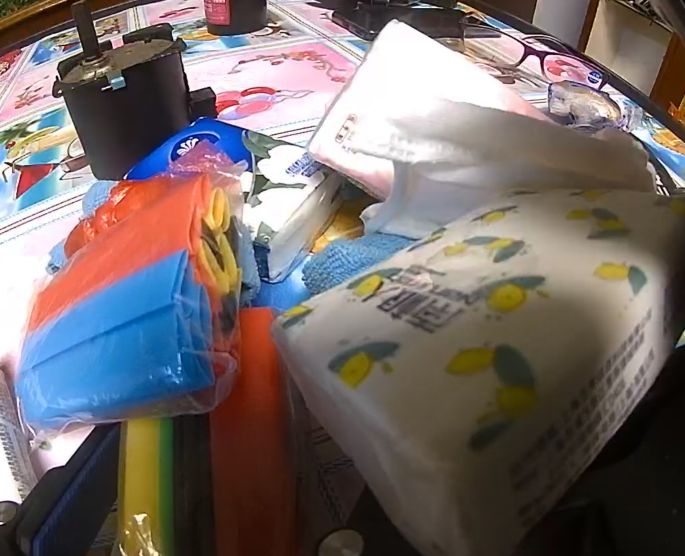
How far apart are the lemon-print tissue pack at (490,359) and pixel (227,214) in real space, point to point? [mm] The direct distance between the lemon-print tissue pack at (490,359) and pixel (227,214) works out to 83 millimeters.
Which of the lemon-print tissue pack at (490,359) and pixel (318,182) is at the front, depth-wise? When the lemon-print tissue pack at (490,359) and pixel (318,182) are compared by distance to the camera, the closer is the lemon-print tissue pack at (490,359).
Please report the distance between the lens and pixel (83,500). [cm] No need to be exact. The camera is separated from pixel (83,500) by 7 centimeters.
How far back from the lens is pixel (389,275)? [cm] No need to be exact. Looking through the camera, pixel (389,275) is about 7 centimeters away.
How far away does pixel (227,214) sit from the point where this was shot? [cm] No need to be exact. The distance between the lens and pixel (227,214) is 11 centimeters.
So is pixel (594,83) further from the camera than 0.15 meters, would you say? Yes
